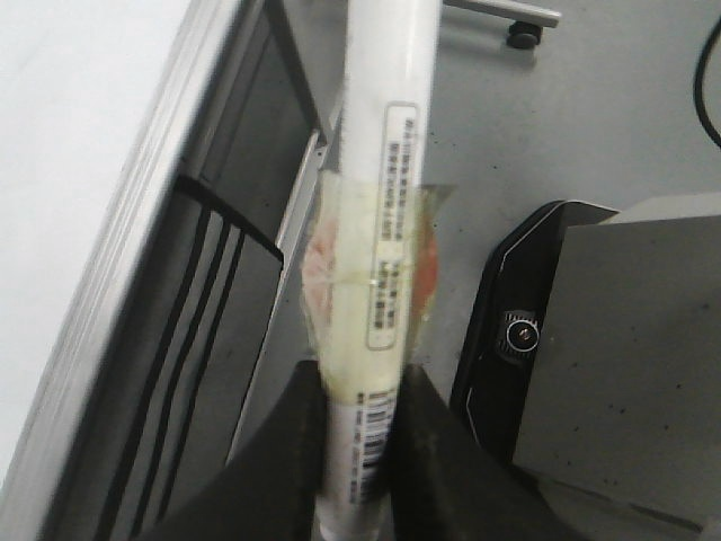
**Question:** So is the point at [255, 281] further from the camera than 20cm, would you say? Answer yes or no.
**Answer:** Yes

**Question:** So is the point at [681, 242] further from the camera than 100cm, would you say? Answer yes or no.
**Answer:** No

**Question:** So is the point at [570, 193] further from the camera than 230cm, would you say? Answer yes or no.
**Answer:** No

**Question:** So is the point at [433, 162] further from the camera than 200cm, would you say? Answer yes or no.
**Answer:** No

**Question:** So is the point at [451, 491] further from the camera than 15cm, would you say? Answer yes or no.
**Answer:** No

**Question:** So is the point at [426, 103] further from the camera than 20cm, would you say? Answer yes or no.
**Answer:** No

**Question:** Say the depth of the point at [189, 204].
**Answer:** Approx. 36.9cm

